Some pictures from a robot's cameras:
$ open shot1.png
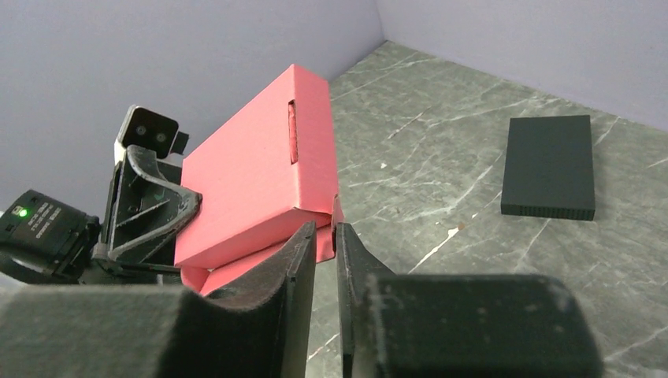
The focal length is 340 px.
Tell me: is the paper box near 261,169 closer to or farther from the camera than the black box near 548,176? Closer
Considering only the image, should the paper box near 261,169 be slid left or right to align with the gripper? Right
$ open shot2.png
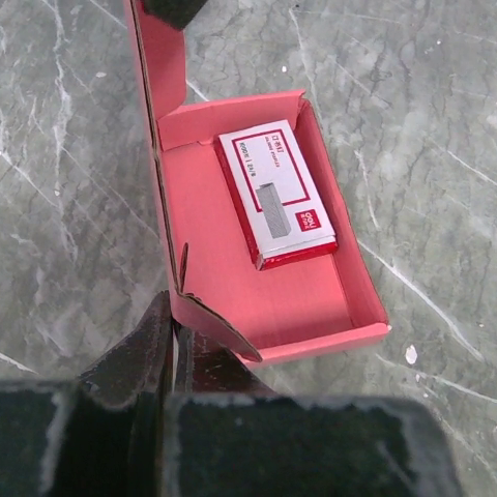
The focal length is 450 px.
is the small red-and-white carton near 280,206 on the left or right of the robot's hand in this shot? Right
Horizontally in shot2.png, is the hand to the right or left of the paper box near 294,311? Left
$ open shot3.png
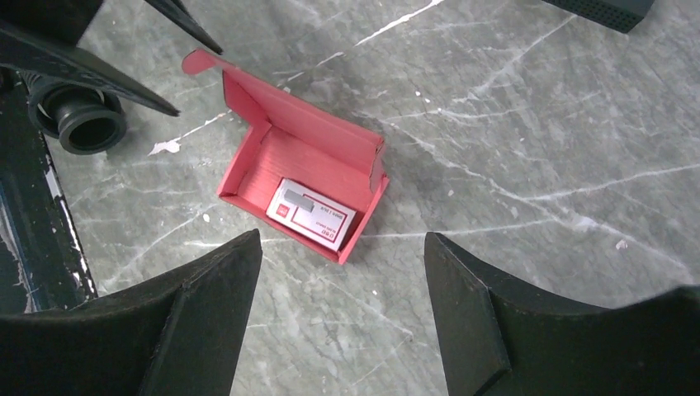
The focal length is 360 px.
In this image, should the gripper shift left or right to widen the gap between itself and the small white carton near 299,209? Right
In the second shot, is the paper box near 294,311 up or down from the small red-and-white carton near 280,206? Down
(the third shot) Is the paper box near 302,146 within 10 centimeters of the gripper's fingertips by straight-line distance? No
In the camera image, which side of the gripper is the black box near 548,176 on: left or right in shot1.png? Right
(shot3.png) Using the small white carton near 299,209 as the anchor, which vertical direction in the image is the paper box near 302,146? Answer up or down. Up
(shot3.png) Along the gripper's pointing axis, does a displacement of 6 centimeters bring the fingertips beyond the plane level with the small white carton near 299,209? No
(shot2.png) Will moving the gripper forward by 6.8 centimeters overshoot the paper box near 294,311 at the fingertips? Yes
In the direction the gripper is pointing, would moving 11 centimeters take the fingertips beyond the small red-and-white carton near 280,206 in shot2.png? Yes
